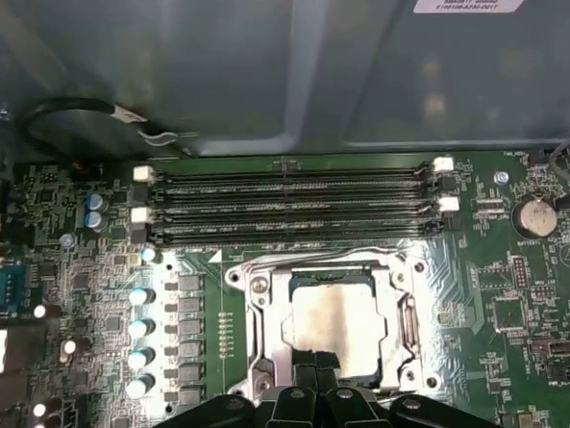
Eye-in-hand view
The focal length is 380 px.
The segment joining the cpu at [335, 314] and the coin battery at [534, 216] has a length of 11.9 cm.
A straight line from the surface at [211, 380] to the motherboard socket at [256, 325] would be 3.4 cm long.
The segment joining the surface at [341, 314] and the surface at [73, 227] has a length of 14.2 cm.
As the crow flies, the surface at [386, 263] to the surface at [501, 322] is 6.7 cm.
